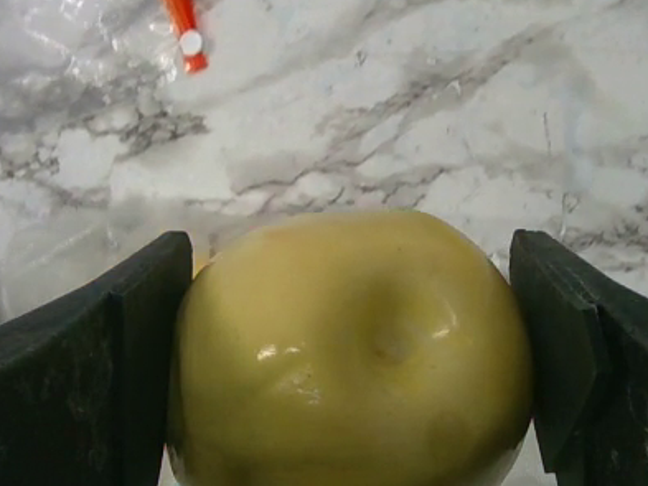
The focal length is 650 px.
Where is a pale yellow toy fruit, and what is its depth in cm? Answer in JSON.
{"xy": [356, 376], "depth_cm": 10.3}
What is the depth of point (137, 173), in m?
0.397
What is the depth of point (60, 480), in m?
0.082
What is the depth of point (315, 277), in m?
0.110
